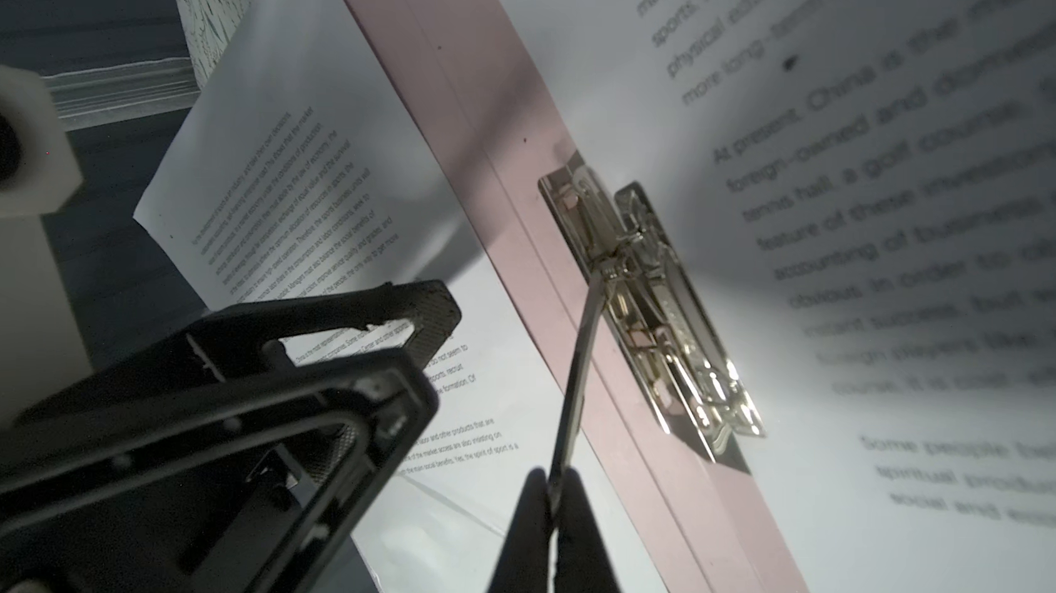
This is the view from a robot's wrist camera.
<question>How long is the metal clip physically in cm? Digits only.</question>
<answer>9.2</answer>
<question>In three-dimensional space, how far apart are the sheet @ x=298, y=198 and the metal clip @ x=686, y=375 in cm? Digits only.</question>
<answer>16.5</answer>
